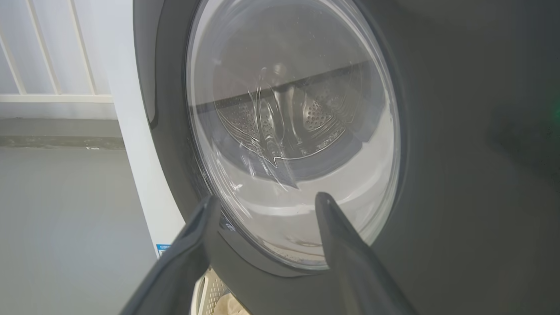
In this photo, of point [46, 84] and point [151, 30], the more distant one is point [46, 84].
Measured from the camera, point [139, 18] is 318 mm away.
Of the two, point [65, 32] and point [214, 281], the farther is point [65, 32].
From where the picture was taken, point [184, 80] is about 353 mm away.
